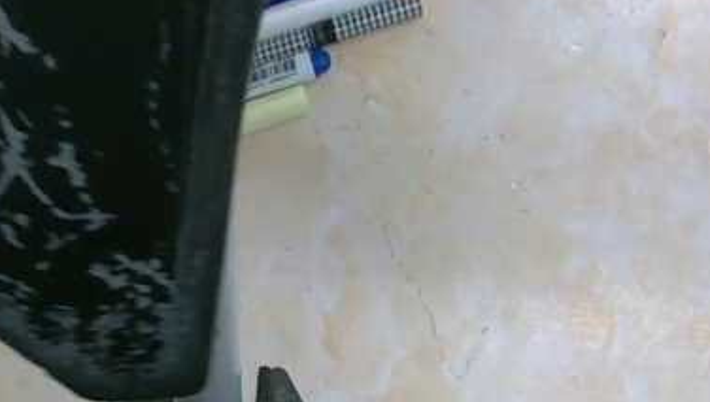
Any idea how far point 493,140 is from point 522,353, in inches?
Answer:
Roughly 3.3 in.
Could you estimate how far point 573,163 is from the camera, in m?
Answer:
Roughly 0.333 m from the viewpoint.
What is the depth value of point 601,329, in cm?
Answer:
About 32.7 cm.
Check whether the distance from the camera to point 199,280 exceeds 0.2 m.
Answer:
no
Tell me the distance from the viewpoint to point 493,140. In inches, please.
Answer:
It's roughly 13.2 in from the lens.
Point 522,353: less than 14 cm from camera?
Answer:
no
